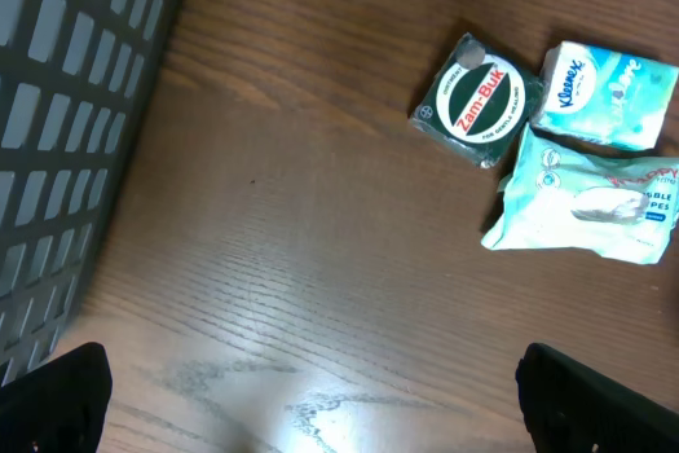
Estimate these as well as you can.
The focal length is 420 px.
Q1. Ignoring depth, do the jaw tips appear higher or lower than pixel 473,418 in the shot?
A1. Higher

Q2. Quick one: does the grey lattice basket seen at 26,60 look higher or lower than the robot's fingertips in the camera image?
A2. Higher

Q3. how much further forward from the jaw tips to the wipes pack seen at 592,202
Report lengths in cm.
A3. 16.7 cm

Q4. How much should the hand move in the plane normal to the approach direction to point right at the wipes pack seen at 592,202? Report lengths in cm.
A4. Right: 17.6 cm; down: 3.1 cm

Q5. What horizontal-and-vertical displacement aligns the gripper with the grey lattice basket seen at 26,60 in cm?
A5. Left: 10.4 cm; up: 5.8 cm

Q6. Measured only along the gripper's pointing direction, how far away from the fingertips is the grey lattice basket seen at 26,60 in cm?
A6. 9.4 cm

